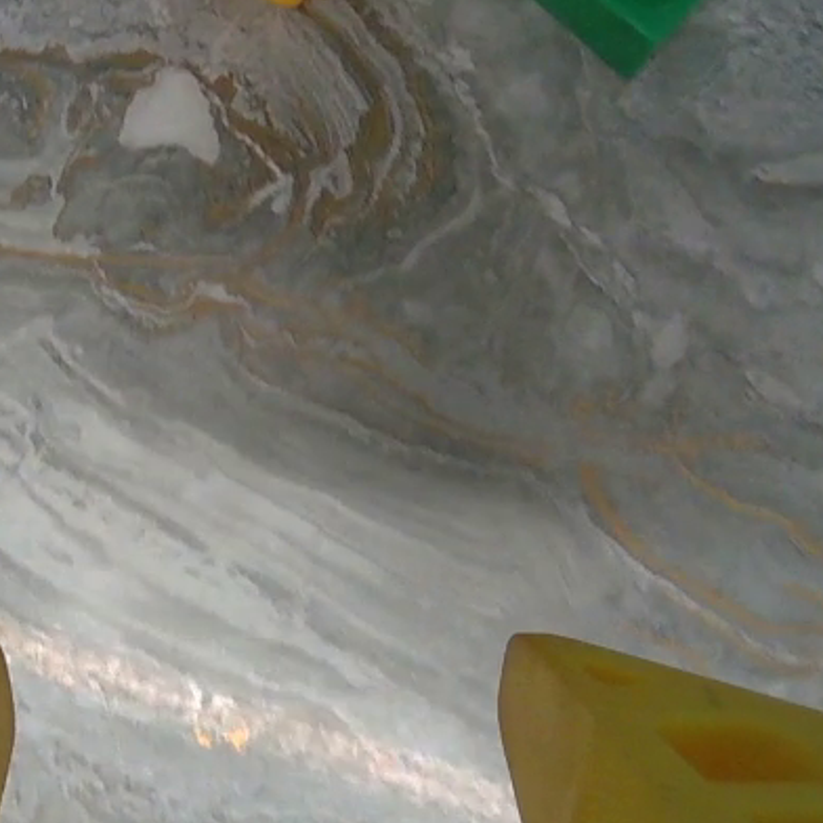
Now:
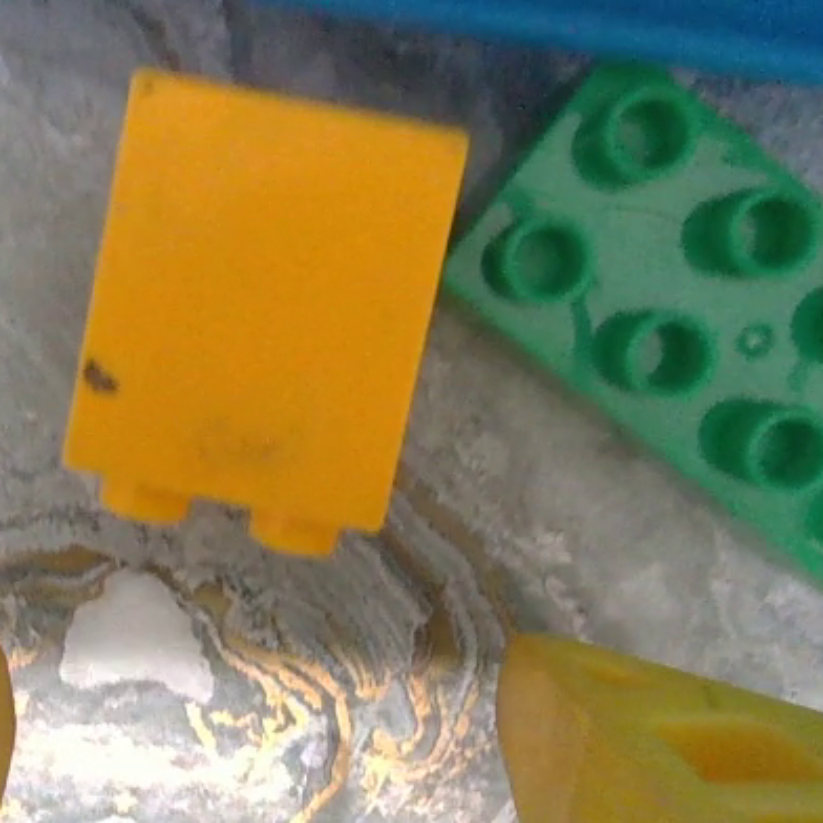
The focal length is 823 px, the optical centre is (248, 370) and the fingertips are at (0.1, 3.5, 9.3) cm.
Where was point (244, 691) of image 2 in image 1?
[239, 156]
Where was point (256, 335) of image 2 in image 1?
out of view
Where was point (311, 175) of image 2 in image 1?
out of view
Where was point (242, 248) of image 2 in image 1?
out of view
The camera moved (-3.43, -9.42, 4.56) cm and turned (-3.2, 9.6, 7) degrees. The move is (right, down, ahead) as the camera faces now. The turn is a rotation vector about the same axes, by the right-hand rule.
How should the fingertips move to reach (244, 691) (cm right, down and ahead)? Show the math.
In image 1: (239, 156)
Lens distortion: small
Without the rotation = (239, 156) rotated by (3.2, -9.6, -7) degrees = (68, 113)
Disparity in y = 113 - 691 = -578 px
Pixels from centre = 113 - 370 = -257 px
Depth = (focal length × move down - pixels from centre × move ahead) / disparity = (823 × (-9.42) - (-257) × 4.56) / (-578) = (-7752.66 - (-1171.92)) / (-578) = -6580.74 / (-578) = 11.4 cm
Right of the camera = (x - centre x) × depth / focal length = (244 - 248) × 11.4 / 823 = -0.1 cm
Down from the camera = (y - centre y) × depth / focal length = (691 - 370) × 11.4 / 823 = 4.4 cm
Offset = (right, down, depth) - fingertips = (-0.1, 4.4, 11.4) - (0.1, 3.5, 9.3) = (-0.2, 0.9, 2.1) cm
Between the fingers? maybe
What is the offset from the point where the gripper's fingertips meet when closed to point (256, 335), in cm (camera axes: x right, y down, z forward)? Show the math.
In image 1: out of view, so can't triangulate
Depth ≈ 7.7 cm
Right of the camera = (x - centre x) × depth / focal length = (256 - 248) × 7.7 / 823 = 0.1 cm
Down from the camera = (y - centre y) × depth / focal length = (335 - 370) × 7.7 / 823 = -0.3 cm
Offset = (right, down, depth) - fingertips = (0.1, -0.3, 7.7) - (0.1, 3.5, 9.3) = (0.0, -3.8, -1.6) cm
Between the fingers? no
